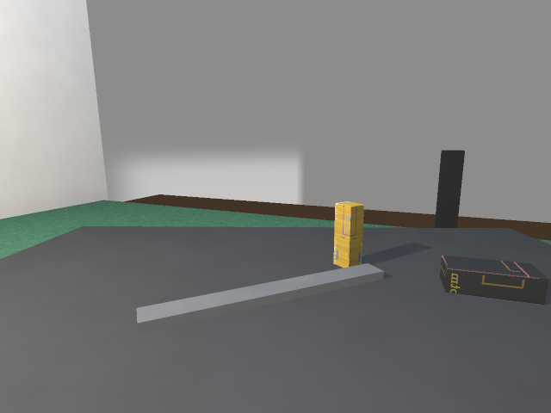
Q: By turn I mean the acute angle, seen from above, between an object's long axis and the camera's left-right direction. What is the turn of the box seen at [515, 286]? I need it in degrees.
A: 19°
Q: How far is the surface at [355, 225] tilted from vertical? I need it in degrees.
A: 0°
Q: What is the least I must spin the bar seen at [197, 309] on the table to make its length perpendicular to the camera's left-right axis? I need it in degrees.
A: 66°
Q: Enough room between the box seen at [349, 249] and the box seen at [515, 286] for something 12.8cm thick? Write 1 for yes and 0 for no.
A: 0
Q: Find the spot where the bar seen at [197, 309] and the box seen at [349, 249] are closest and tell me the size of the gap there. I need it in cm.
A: 0.8cm
